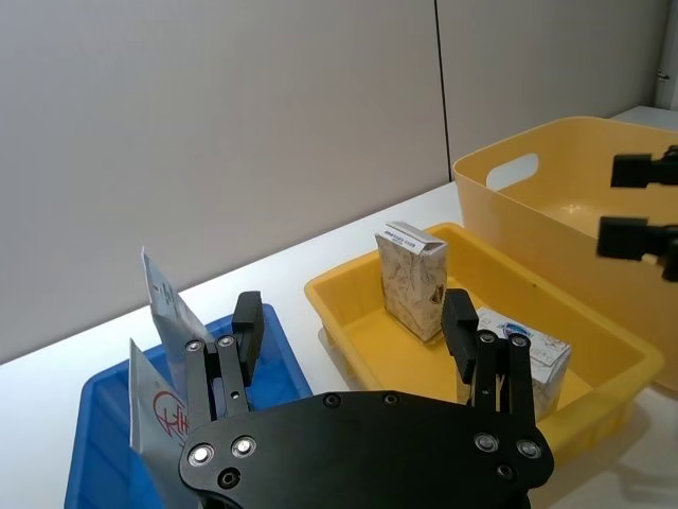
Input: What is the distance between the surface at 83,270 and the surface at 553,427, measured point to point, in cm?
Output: I'd say 50.0 cm.
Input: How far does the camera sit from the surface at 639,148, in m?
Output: Its depth is about 0.432 m.
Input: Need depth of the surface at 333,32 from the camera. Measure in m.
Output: Somewhere near 0.485 m.
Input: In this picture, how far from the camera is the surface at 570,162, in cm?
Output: Approximately 51.0 cm.
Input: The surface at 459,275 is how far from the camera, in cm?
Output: That's 45.0 cm.
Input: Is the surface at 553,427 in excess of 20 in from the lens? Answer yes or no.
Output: No
